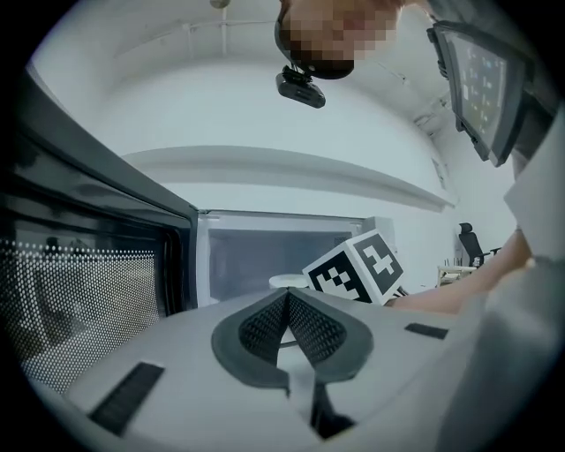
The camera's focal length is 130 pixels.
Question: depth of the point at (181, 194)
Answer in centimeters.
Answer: around 65.6 cm

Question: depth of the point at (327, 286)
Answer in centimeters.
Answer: around 12.3 cm

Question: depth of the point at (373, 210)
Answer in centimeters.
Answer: around 94.9 cm

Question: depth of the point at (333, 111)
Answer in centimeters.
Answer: around 82.1 cm

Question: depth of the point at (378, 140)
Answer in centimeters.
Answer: around 89.6 cm

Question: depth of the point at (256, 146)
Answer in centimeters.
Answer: around 63.8 cm

